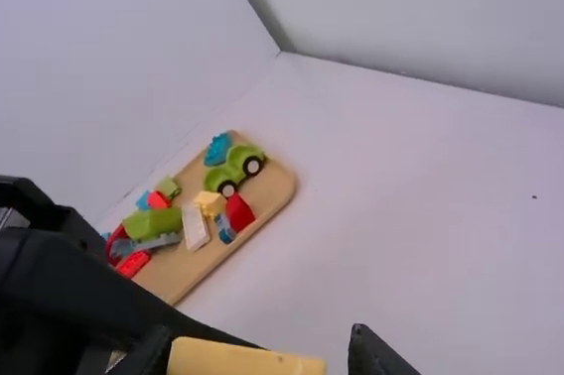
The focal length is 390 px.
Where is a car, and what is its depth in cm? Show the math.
Location: (245, 160)
Opposite edges: (214, 190), (256, 148)
Size in the image = sqrt((256 - 214)^2 + (190 - 148)^2) = 59 px
Real size: about 8.5 cm
Distance = focal length * real size / size in the image = 390 * 8.5 / 59 = 56.2 cm
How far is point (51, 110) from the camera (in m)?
0.674
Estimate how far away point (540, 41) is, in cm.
33.8
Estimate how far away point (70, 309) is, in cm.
9.2
